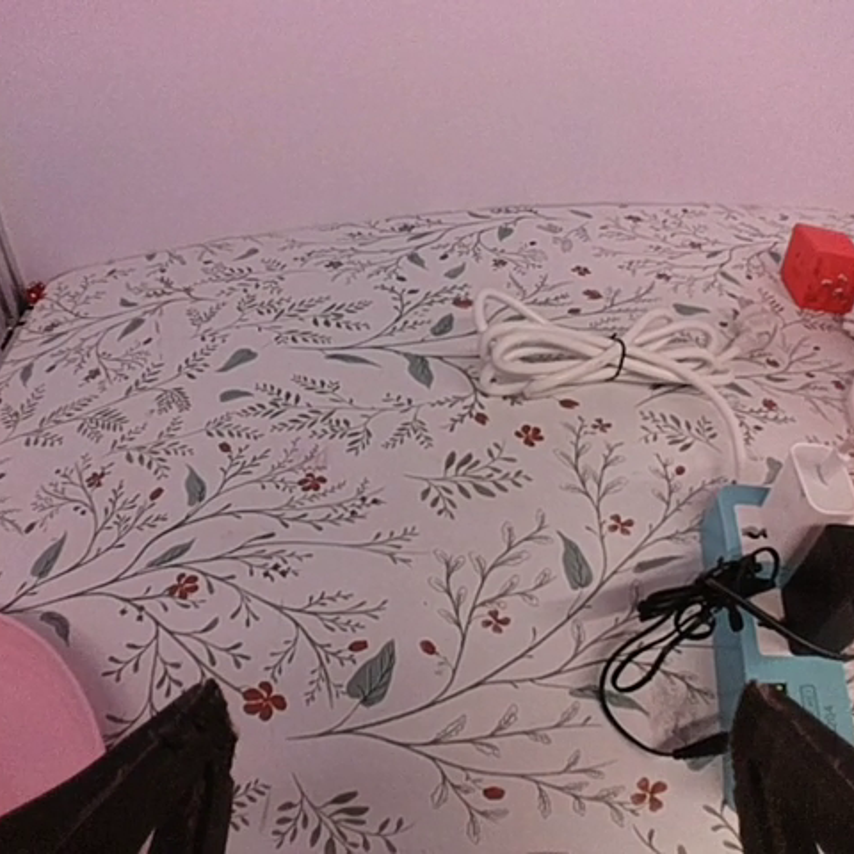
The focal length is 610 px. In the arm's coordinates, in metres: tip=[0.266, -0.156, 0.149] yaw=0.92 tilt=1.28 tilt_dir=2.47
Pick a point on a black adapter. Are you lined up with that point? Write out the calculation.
Black adapter: pixel (844, 588)
Where the gripper would land if it went straight down: (460, 842)
Offset right in the image ≈ 0.136 m
Offset up in the image ≈ 0.064 m
Image right, in the arm's axes = (cos(yaw), sin(yaw)) = (cos(0.92), sin(0.92)) = (0.606, 0.796)
Image up, in the arm's axes = (-sin(yaw), cos(yaw)) = (-0.796, 0.606)
Move = offset right · image right + offset up · image up = 0.136 · (0.606, 0.796) + 0.064 · (-0.796, 0.606) = (0.031, 0.147) m
Goal = tip + move = (0.266, -0.156) + (0.031, 0.147) = (0.297, -0.009) m
Distance to move = √(0.031² + 0.147²) = 0.150 m
Lined up (within 0.02 m)? 0.150 ≥ 0.02, so no
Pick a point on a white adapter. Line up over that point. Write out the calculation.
White adapter: pixel (819, 484)
Where the gripper would land if it went straight down: (460, 842)
Offset right in the image ≈ 0.150 m
Offset up in the image ≈ 0.119 m
Image right, in the arm's axes = (cos(yaw), sin(yaw)) = (cos(0.92), sin(0.92)) = (0.606, 0.796)
Image up, in the arm's axes = (-sin(yaw), cos(yaw)) = (-0.796, 0.606)
Move = offset right · image right + offset up · image up = 0.150 · (0.606, 0.796) + 0.119 · (-0.796, 0.606) = (-0.004, 0.192) m
Goal = tip + move = (0.266, -0.156) + (-0.004, 0.192) = (0.262, 0.036) m
Distance to move = √((-0.004)² + 0.192²) = 0.192 m
Lined up before moving (within 0.02 m)? 0.192 ≥ 0.02, so no
